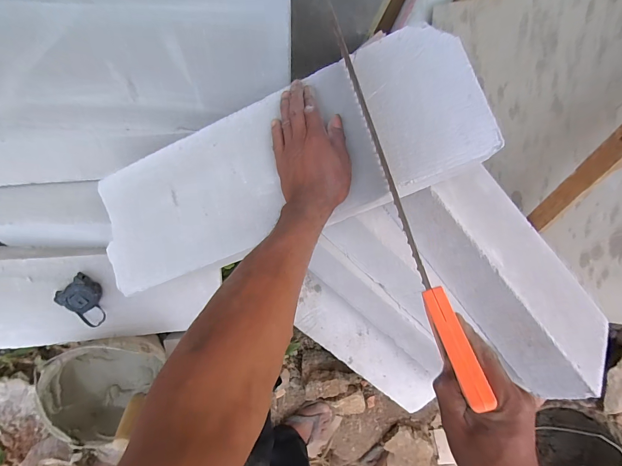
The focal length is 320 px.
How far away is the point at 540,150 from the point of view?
2.074ft

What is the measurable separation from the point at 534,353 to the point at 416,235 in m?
0.271

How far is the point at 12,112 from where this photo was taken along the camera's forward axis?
21.25 inches

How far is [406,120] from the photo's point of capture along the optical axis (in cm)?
41.7

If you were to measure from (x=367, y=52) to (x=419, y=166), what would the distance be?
169 millimetres

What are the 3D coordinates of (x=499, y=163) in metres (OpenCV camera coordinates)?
(0.387, -0.143, 0.670)

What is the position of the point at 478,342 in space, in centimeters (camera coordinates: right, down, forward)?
(15.9, 10.5, 30.7)

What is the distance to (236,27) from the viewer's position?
46.4 cm

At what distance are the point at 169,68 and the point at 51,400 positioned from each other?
0.669m

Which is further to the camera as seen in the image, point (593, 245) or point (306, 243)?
point (593, 245)

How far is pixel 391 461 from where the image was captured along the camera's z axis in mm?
959

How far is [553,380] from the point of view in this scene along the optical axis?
536 mm

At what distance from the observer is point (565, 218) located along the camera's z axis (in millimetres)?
698

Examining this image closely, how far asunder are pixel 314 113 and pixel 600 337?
624 mm

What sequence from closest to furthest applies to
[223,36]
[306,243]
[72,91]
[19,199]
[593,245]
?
[306,243] < [223,36] < [72,91] < [19,199] < [593,245]

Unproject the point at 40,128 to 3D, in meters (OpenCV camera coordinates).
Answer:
(-0.478, -0.184, 0.565)

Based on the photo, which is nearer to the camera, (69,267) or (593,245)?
(69,267)

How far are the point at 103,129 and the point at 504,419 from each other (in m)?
0.706

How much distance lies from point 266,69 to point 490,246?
17.90 inches

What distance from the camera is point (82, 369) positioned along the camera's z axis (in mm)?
694

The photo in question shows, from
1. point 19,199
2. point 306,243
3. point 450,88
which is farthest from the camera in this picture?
point 19,199

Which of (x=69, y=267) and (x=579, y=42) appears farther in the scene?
(x=69, y=267)

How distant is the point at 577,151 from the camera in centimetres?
60.7
